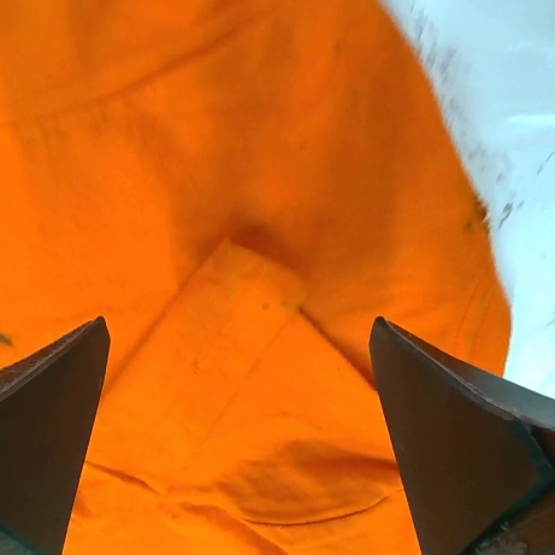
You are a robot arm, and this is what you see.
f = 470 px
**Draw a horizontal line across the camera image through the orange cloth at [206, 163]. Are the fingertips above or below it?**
Below

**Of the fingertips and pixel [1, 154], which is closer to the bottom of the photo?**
The fingertips

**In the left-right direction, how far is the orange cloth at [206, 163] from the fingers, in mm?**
Left: 12 mm

